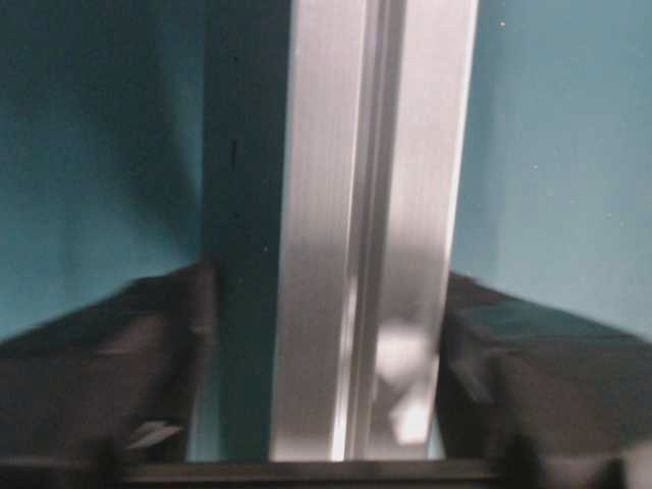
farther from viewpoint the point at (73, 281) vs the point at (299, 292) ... The point at (73, 281)
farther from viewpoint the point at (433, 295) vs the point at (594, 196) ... The point at (594, 196)
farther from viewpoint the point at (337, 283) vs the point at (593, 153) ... The point at (593, 153)
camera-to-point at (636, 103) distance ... 15.8 centimeters
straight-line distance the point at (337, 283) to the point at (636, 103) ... 10.0 centimeters
